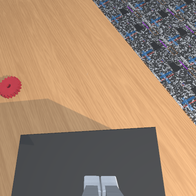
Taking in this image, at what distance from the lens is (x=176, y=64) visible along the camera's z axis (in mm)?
1225

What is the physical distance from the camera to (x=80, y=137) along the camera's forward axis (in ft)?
0.683

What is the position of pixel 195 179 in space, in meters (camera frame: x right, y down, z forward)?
(0.117, 0.098, 0.253)

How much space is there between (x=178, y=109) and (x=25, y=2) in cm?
39.3

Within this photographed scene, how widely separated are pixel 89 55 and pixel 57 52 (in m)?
0.062

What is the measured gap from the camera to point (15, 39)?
412 mm

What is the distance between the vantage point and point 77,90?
1.099ft

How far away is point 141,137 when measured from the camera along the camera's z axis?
0.651 ft

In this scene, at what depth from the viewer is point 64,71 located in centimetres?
35.6

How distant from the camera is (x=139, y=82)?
1.058 ft

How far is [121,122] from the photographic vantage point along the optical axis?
0.299 m

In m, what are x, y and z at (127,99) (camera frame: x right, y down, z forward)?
(0.045, 0.002, 0.313)

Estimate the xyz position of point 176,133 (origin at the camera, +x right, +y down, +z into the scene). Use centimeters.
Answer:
(10.4, 4.8, 28.0)

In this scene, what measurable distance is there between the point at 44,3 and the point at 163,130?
0.362m

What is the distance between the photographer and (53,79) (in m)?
0.353
